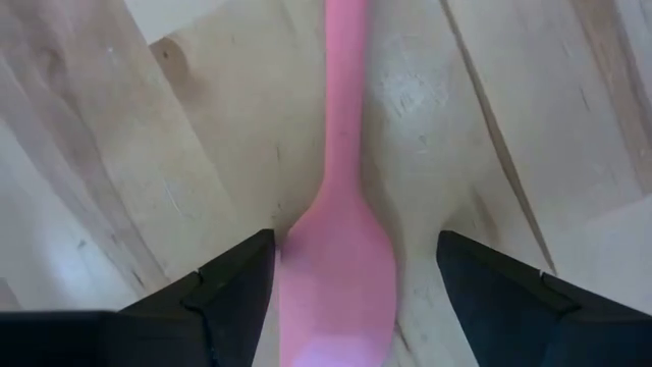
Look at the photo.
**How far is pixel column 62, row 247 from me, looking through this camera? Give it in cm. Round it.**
around 11 cm

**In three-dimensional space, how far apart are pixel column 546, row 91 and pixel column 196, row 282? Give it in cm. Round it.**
around 11 cm

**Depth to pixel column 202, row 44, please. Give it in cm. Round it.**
around 10 cm

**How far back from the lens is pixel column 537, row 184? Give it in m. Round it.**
around 0.11 m

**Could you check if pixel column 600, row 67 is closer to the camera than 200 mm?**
yes

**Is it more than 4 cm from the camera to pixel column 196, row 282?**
yes

